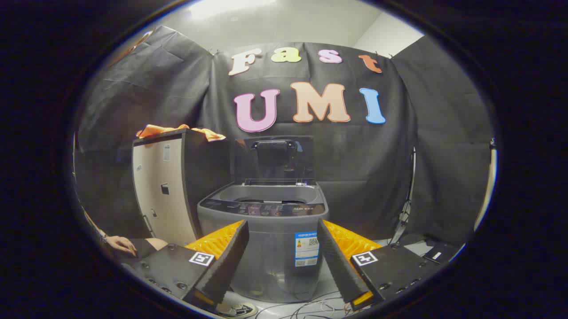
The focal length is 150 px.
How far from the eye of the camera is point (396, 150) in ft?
2.320

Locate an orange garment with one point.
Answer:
[155,129]

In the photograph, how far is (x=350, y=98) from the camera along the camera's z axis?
709mm

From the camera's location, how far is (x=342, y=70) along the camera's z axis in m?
0.701

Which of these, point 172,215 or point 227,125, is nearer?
point 172,215

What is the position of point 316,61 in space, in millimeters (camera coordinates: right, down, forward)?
(188, -789, 707)

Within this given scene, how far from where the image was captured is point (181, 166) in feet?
1.020

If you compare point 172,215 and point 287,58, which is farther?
point 287,58

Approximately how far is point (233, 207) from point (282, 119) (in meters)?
0.569

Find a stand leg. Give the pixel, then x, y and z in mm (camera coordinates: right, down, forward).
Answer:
[406, 208], at (929, 391, 811)

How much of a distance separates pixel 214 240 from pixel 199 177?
0.367m

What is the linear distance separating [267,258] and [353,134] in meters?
0.748

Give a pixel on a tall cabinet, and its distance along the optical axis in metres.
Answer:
(165, 190), 0.302 metres

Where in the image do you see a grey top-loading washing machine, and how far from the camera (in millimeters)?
(266, 235), 306 millimeters

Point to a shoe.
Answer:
(238, 310)

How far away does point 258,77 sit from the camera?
736 millimetres

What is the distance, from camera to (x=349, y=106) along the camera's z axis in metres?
0.712

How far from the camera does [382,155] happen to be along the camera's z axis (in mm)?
712

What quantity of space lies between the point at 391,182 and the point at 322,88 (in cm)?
76.2

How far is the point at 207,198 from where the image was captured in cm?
40.8

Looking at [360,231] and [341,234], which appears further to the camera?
[360,231]

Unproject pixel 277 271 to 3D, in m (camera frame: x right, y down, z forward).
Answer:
(-0.031, 0.364, 0.318)
